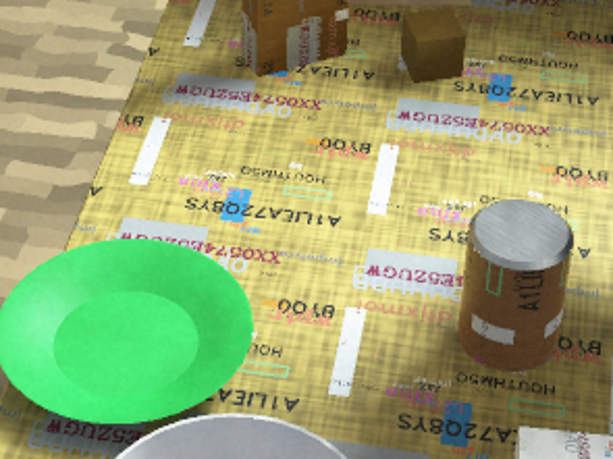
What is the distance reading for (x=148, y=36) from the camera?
259.6cm

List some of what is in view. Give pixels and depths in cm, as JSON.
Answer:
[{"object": "plate", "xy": [123, 331], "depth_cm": 122.5}]

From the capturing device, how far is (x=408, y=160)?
138.4cm

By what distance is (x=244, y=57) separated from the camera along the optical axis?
1.488 metres

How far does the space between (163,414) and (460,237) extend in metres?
0.307

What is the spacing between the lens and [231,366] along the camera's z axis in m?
1.178

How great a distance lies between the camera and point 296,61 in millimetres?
1474

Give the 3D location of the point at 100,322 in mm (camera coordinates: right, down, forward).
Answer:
(-155, 70, 1231)

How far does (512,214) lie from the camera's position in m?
1.169

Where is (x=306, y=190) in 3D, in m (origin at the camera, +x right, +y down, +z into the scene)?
(0.000, -0.033, 1.354)

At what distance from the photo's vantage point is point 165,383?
46.73 inches

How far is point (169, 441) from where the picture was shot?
1.074 metres
